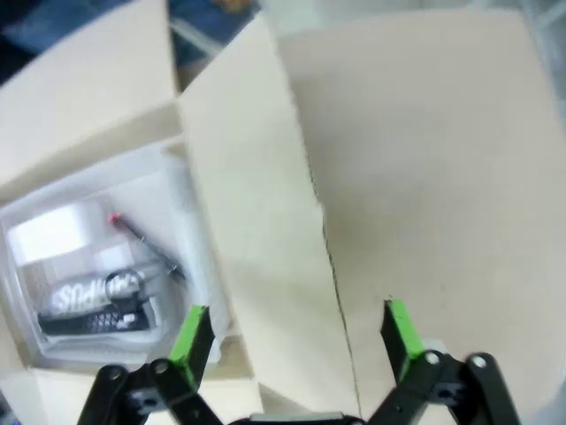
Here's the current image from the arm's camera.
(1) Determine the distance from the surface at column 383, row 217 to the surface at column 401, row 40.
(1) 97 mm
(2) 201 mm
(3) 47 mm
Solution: 2
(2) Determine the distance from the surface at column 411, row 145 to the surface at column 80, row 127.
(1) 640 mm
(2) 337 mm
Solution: 2
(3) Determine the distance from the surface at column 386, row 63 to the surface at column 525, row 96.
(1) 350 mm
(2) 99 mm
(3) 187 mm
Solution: 3
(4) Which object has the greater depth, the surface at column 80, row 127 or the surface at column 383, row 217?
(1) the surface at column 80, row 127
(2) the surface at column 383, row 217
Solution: 2
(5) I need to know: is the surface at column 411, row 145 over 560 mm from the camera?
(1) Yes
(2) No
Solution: 2
